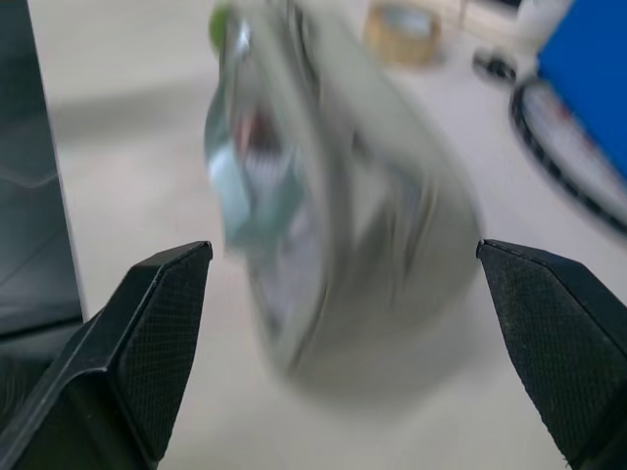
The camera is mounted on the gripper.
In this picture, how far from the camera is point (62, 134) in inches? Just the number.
14.6
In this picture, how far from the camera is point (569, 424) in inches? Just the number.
2.6
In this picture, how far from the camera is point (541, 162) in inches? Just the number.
16.4
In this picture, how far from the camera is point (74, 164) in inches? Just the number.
13.8
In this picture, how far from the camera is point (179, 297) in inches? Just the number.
3.1
